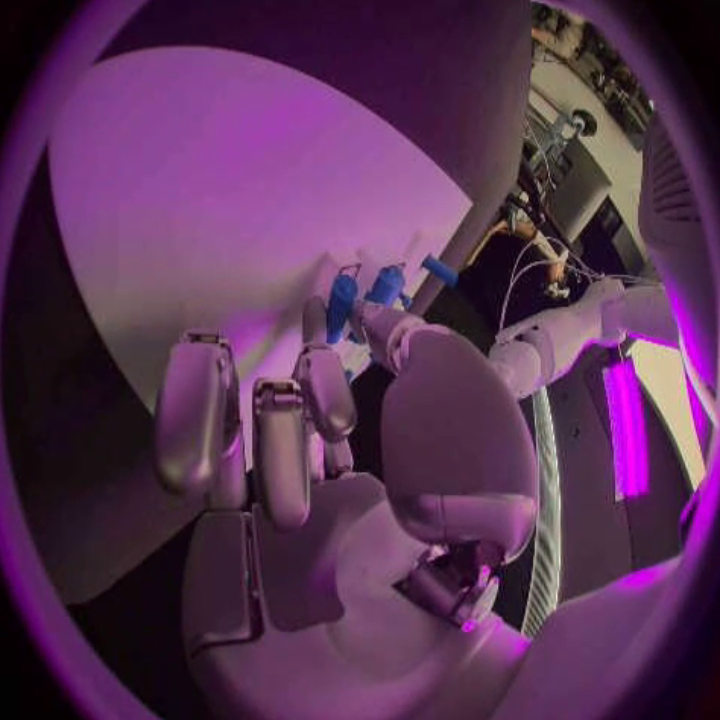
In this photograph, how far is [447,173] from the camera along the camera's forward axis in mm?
143

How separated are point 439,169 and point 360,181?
0.291ft

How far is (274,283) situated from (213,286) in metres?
0.03

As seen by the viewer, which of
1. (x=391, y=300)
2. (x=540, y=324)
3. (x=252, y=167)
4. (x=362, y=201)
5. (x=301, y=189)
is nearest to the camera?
(x=252, y=167)

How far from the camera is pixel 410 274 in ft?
0.81

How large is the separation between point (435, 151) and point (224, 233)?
0.14 metres

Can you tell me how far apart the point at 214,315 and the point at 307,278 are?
56 millimetres

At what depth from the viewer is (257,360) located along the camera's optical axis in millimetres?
130

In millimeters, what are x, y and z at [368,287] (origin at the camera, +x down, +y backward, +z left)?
(-42, -146, -6)

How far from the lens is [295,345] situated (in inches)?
6.17

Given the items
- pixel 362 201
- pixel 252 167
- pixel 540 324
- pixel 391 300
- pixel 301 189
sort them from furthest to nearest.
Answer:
pixel 540 324
pixel 391 300
pixel 362 201
pixel 301 189
pixel 252 167

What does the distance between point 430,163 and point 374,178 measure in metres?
0.06

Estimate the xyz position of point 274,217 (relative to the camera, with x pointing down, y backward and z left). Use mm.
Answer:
(-47, -73, 35)

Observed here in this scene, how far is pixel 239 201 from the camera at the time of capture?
5.7 cm

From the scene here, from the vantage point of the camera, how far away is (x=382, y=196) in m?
0.11

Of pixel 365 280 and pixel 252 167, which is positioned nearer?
pixel 252 167

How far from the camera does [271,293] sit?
0.10 meters

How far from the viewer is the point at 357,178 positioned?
88 millimetres

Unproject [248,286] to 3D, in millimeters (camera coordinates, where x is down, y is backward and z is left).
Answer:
(-28, -86, 53)

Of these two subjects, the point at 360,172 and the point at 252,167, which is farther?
the point at 360,172

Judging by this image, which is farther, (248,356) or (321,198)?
(248,356)

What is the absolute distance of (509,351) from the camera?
0.30 meters

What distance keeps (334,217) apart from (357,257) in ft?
0.11
